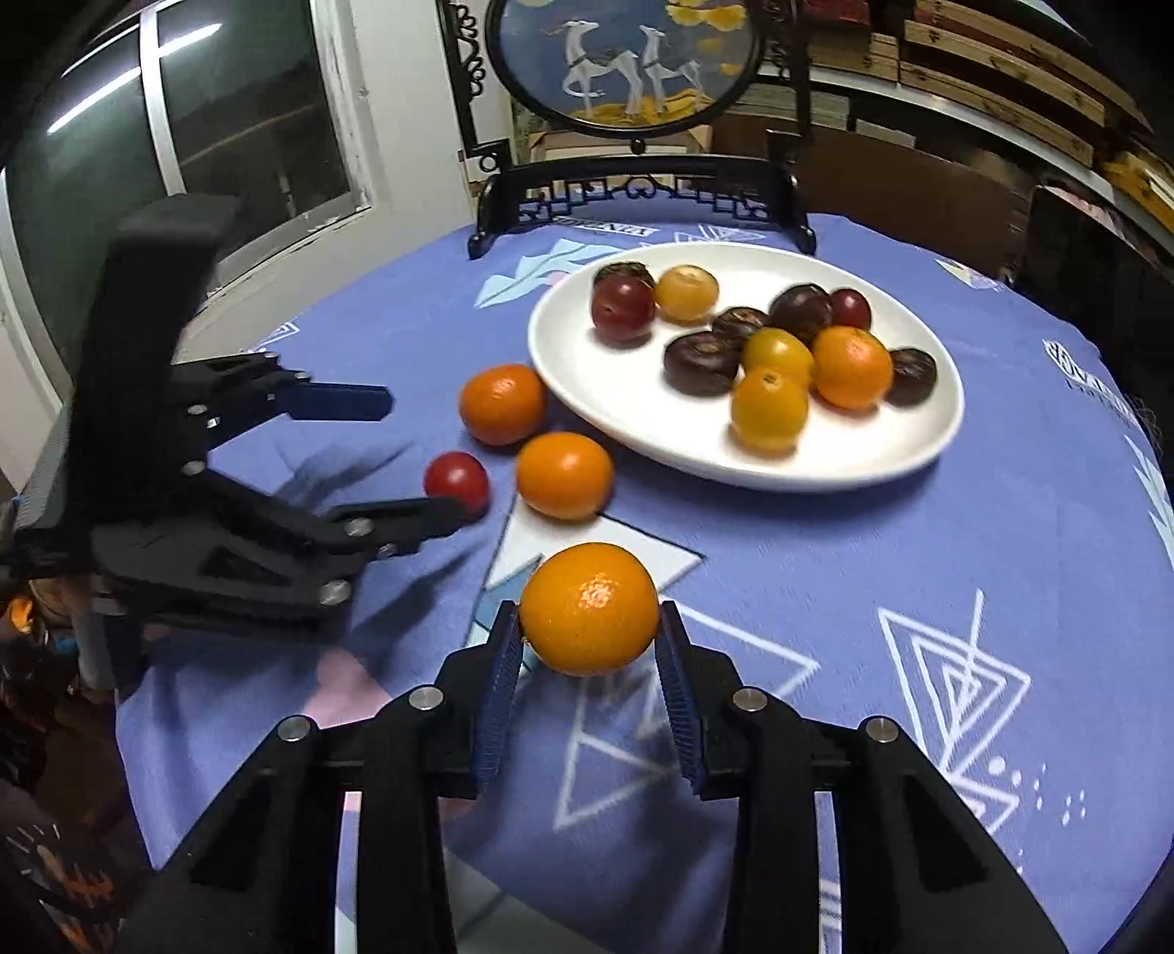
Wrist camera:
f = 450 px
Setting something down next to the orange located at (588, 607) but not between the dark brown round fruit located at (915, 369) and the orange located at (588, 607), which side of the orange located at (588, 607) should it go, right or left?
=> left
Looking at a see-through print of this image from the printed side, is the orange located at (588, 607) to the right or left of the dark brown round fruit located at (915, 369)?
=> left
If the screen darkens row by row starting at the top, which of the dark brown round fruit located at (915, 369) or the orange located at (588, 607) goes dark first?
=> the dark brown round fruit
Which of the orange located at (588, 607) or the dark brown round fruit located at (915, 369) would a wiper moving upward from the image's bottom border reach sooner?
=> the orange
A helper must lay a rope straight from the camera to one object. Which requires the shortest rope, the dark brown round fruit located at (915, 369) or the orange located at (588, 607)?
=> the orange
